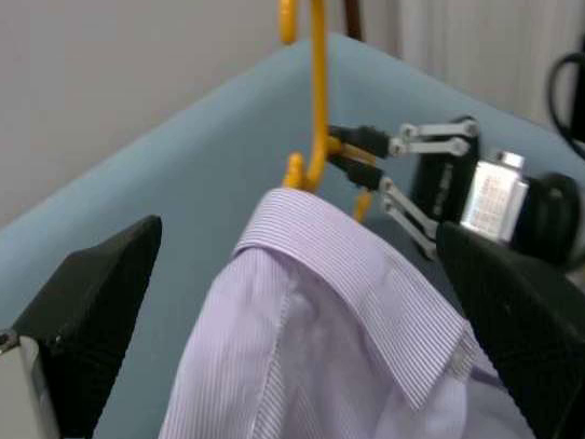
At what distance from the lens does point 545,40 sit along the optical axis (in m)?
1.09

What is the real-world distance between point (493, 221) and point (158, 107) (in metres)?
0.61

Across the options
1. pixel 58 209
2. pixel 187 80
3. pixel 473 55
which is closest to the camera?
pixel 58 209

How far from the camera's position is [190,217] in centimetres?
63.3

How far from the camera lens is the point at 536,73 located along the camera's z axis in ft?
3.76

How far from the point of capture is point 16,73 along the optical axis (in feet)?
1.69

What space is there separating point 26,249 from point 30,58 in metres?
0.23

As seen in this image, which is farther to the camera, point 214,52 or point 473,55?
point 473,55

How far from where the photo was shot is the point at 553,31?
107.2 cm

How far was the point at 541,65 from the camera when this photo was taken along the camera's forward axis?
112.2 centimetres

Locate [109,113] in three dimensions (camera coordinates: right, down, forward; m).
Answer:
(-0.337, -0.146, 0.625)

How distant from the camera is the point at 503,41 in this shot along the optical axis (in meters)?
1.16

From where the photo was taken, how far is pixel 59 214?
0.51m

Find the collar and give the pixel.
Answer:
[357, 264]

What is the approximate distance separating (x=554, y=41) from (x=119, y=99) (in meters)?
1.20

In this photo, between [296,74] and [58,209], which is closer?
[58,209]

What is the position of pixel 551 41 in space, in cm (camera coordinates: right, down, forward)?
(75.6, -39.1, 108.5)

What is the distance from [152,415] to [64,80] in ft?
1.53
